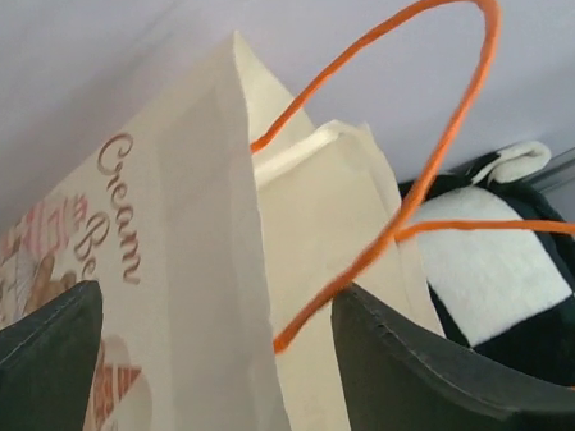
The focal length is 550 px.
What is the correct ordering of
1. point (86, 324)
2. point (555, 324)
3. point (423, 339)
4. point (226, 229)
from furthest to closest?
point (555, 324), point (226, 229), point (86, 324), point (423, 339)

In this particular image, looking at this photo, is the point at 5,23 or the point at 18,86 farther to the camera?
the point at 18,86

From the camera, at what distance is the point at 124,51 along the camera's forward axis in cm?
23.9

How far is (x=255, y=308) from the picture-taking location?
172mm

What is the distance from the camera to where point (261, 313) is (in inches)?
6.68

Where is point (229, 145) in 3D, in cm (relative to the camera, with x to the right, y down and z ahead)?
(-2.1, -2.6, 19.9)

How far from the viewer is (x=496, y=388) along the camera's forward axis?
78mm

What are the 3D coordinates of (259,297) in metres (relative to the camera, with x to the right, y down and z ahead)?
(-0.009, 0.025, 0.172)

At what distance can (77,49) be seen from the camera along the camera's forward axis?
0.226m

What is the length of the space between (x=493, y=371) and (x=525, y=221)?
20.84 inches

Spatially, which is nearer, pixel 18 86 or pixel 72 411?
pixel 72 411

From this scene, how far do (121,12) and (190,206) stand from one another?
85mm

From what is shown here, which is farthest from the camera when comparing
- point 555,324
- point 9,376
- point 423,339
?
point 555,324

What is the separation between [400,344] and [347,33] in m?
0.226

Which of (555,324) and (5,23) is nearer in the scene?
(5,23)

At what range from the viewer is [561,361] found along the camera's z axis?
1.632ft

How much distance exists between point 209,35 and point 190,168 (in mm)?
76

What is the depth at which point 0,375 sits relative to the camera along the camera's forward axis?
0.079 meters

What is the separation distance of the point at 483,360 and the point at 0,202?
312 millimetres

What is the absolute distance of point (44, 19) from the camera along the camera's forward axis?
204mm

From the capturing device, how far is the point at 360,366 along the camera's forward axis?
12.0 cm

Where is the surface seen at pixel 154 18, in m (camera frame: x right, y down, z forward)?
(-0.056, -0.083, 0.226)

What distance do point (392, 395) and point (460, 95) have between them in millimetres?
358
